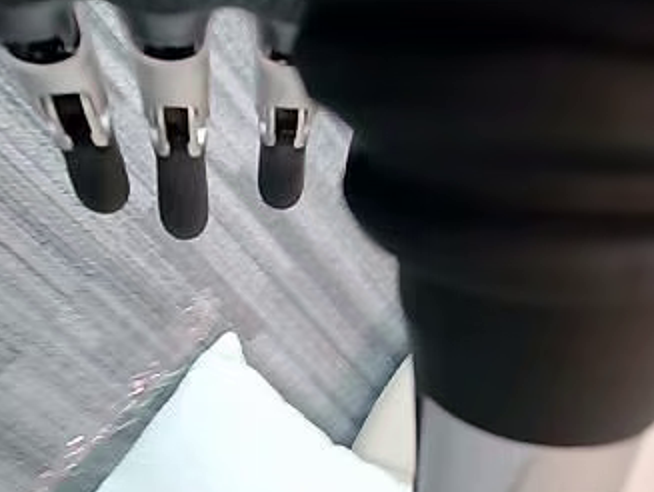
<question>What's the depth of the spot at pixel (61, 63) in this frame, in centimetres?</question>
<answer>Roughly 13.2 cm.</answer>
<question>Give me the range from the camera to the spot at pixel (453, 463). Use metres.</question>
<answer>I'd say 0.074 m.</answer>
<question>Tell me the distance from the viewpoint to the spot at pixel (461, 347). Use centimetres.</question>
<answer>I'd estimate 6.6 cm.</answer>
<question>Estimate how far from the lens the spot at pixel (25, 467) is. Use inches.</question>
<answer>Roughly 20.5 in from the viewpoint.</answer>
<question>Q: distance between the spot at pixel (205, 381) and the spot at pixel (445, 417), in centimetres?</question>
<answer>My estimate is 57.8 cm.</answer>
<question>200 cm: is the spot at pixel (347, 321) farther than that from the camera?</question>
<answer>No</answer>
